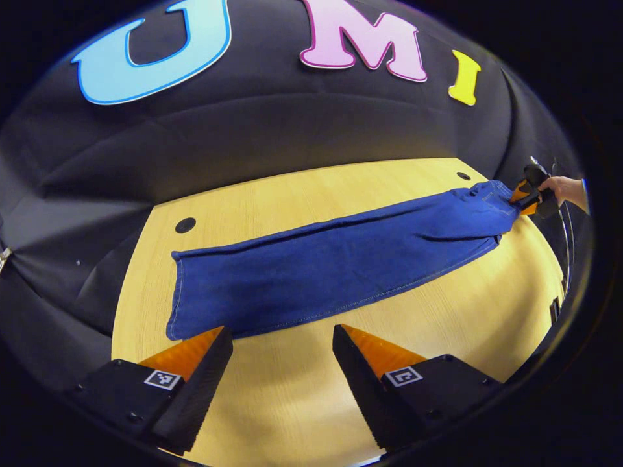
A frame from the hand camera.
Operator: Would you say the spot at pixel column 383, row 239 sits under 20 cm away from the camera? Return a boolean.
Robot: False
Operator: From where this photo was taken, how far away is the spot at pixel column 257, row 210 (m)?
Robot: 0.438 m
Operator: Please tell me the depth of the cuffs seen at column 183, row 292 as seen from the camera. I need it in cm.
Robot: 28.3 cm
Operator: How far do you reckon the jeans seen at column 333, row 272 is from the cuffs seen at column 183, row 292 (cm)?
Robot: 24.9 cm
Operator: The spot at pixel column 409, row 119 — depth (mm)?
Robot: 440 mm
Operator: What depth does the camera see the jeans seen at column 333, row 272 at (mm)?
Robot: 315 mm
